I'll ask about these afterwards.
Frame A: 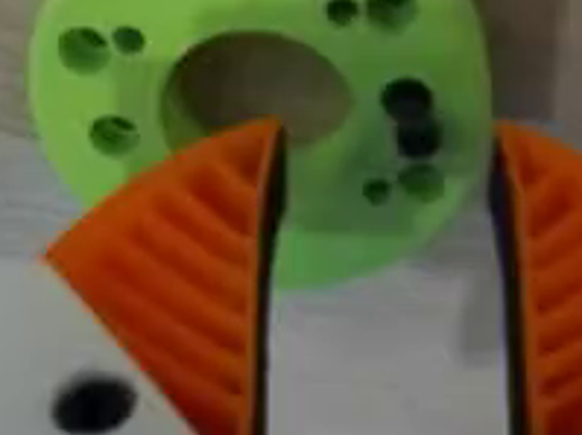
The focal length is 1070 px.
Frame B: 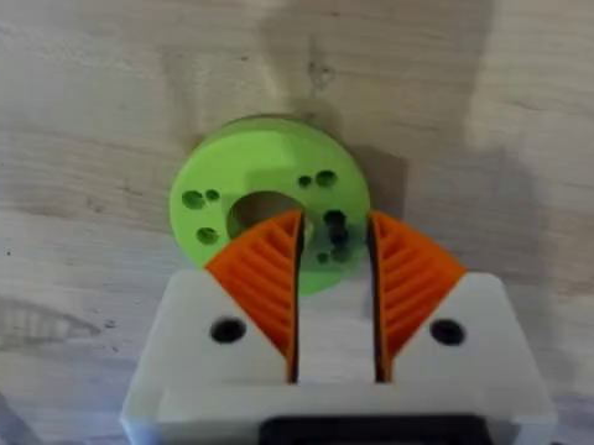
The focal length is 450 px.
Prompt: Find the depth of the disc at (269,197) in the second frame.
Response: Maybe 7.8 inches.

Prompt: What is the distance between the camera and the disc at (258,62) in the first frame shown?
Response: It's 8.7 inches away.

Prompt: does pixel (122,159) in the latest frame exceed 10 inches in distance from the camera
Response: No.

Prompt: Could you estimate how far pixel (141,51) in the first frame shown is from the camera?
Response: It's about 7.8 inches away.

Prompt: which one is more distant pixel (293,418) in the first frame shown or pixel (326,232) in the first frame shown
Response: That's pixel (293,418) in the first frame shown.

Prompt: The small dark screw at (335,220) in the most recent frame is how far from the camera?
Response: It's 7.8 inches away.

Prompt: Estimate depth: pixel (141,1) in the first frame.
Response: 7.5 inches, roughly.

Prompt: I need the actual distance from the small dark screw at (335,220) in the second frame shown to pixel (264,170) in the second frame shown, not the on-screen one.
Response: Around 1.5 inches.

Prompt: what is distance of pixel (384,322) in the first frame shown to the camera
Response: Depth: 10.1 inches.

